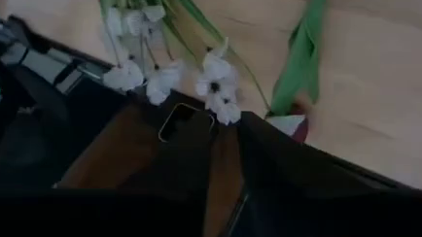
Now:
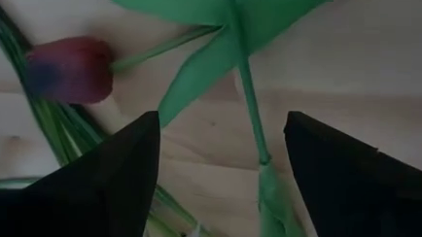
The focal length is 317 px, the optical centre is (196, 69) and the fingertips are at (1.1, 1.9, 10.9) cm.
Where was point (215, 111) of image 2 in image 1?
out of view
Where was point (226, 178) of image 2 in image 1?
[266, 3]
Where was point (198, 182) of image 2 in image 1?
[234, 4]
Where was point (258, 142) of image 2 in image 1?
out of view
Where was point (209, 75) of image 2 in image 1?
out of view
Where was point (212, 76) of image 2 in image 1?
out of view
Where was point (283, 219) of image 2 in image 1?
[315, 41]
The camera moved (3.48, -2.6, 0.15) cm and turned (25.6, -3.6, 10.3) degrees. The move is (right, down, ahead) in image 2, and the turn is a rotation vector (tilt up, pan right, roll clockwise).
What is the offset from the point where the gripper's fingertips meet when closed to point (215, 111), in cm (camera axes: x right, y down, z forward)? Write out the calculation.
In image 1: out of view, so can't triangulate
Estimated depth ~ 16.0 cm
Right of the camera = (x - centre x) * depth / focal length = (215 - 196) * 16.0 / 317 = 1.0 cm
Down from the camera = (y - centre y) * depth / focal length = (111 - 69) * 16.0 / 317 = 2.1 cm
From the fingertips = (right, down, depth) - fingertips = (1.0, 2.1, 16.0) - (1.1, 1.9, 10.9) = (-0.1, 0.2, 5.1) cm
Between the fingers? no
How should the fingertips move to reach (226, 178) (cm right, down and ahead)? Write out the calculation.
In image 1: (266, 3)
Lens distortion: small
Corrected for the turn = (266, 3) rotated by (-25.6, 3.6, -10.3) degrees = (287, 133)
Shift in x = 287 - 226 = 61 px
Pixels from centre = 287 - 196 = 91 px
Depth = (focal length * move right - pixels from centre * move ahead) / shift = (317 * 3.48 - 91 * 0.15) / 61 = (1103.16 - 13.65) / 61 = 1089.51 / 61 = 17.9 cm
Right of the camera = (x - centre x) * depth / focal length = (226 - 196) * 17.9 / 317 = 1.7 cm
Down from the camera = (y - centre y) * depth / focal length = (178 - 69) * 17.9 / 317 = 6.2 cm
From the fingertips = (right, down, depth) - fingertips = (1.7, 6.2, 17.9) - (1.1, 1.9, 10.9) = (0.6, 4.3, 7.0) cm
Between the fingers? no
